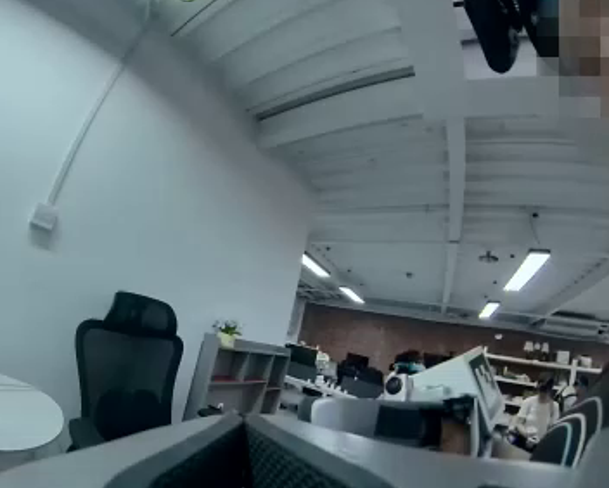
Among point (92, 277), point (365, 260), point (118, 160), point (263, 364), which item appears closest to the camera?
point (92, 277)

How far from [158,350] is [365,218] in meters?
2.59

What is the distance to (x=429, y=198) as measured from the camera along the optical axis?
2490 millimetres

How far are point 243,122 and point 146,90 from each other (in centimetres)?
75.2

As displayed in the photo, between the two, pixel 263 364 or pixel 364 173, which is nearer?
pixel 263 364

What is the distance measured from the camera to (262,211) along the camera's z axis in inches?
75.50

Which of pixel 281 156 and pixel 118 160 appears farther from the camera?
pixel 281 156

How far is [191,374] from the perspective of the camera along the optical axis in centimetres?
129.4

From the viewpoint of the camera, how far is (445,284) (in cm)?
401.2

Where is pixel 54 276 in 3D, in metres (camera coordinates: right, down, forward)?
(-0.963, 0.093, 0.722)

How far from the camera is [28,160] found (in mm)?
648

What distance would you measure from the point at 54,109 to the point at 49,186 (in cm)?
33.8

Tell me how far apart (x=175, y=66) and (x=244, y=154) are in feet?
2.35

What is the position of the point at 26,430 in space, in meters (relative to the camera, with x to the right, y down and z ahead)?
(-0.622, 0.418, 0.286)

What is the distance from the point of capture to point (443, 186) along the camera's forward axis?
2.30 metres

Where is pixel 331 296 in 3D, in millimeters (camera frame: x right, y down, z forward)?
(523, 987, 4928)

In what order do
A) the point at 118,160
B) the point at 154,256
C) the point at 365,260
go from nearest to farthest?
1. the point at 118,160
2. the point at 154,256
3. the point at 365,260

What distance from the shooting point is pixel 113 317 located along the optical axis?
826 mm

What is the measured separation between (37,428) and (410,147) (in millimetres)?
2503

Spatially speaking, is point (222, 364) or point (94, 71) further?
point (222, 364)

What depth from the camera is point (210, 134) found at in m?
1.50

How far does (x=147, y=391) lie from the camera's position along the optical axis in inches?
34.81

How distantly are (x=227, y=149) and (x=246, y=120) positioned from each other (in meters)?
0.34
